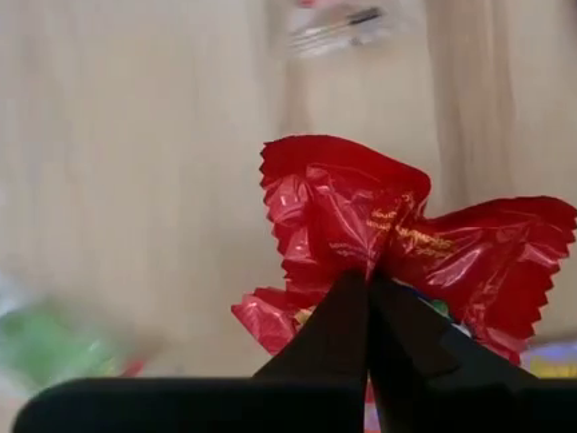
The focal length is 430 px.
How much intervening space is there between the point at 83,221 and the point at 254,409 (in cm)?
12.9

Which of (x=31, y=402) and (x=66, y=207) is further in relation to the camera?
(x=66, y=207)

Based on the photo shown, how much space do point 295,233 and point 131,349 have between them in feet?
0.249

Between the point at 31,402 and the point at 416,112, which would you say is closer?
the point at 31,402

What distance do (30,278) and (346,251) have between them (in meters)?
0.111

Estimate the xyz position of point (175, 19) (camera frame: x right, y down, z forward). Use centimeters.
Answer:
(-3.5, -6.1, 13.8)

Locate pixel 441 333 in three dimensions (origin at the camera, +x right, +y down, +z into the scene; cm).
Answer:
(2.5, 1.9, 6.9)

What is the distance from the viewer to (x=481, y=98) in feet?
0.397

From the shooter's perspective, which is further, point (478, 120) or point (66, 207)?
point (66, 207)

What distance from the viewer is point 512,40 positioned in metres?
0.119

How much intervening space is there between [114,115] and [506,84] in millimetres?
121

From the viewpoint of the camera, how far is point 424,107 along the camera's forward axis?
0.124 meters

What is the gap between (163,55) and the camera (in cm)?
13.9

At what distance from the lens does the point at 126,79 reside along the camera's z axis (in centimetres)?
14.2

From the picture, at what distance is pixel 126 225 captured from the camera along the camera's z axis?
14.4 cm

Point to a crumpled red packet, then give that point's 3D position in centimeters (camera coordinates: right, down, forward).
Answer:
(414,231), at (3.0, 0.4, 9.9)

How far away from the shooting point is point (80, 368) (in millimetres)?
146

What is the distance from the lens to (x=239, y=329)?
13.8 cm
